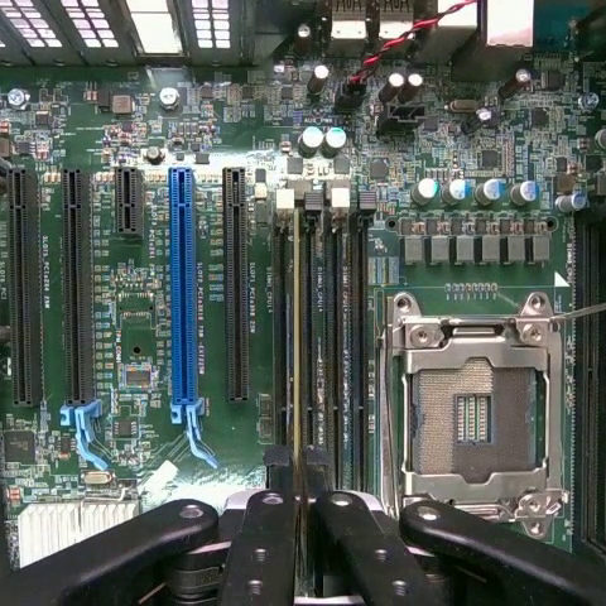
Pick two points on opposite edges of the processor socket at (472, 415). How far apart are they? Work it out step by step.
Physical size ~ 7.1 cm
Edges: (392, 415), (561, 415)
Apparent size = 561 - 392 = 169 px
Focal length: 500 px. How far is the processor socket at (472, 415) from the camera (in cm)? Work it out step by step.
Depth = focal length * physical size / apparent size = 500 * 7.1 / 169 = 21.0 cm
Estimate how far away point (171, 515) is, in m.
0.098
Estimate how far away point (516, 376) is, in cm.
20.0
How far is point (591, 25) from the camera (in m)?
0.193
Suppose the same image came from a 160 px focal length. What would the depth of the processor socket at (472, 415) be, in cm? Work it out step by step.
Depth = focal length * physical size / apparent size = 160 * 7.1 / 169 = 6.7 cm
